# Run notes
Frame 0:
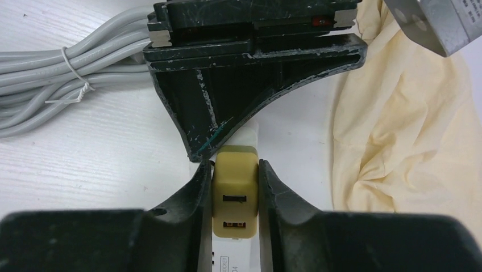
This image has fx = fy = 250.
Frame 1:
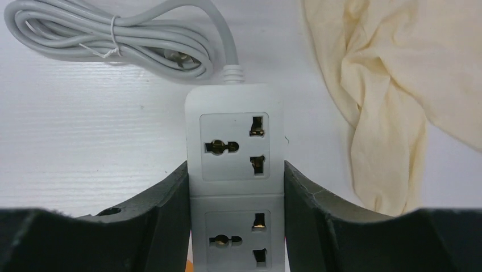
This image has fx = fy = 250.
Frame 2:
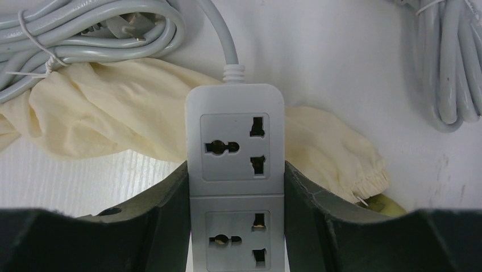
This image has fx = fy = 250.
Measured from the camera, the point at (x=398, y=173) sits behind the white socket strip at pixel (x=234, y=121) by 7.1 cm.
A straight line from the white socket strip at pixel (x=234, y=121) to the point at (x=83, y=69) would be 11.3 cm long.
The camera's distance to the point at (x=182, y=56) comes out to 17.2 cm.
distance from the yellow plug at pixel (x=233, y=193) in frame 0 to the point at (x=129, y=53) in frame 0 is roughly 13.8 cm
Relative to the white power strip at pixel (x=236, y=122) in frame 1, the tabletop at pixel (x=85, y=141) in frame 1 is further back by 11.8 cm.
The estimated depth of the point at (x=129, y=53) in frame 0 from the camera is 18.6 cm.
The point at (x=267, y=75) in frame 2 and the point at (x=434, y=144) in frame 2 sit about 13.9 cm from each other.
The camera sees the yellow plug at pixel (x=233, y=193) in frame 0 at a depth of 12.0 cm.
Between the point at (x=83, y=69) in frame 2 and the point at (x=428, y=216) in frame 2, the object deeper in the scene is the point at (x=83, y=69) in frame 2.
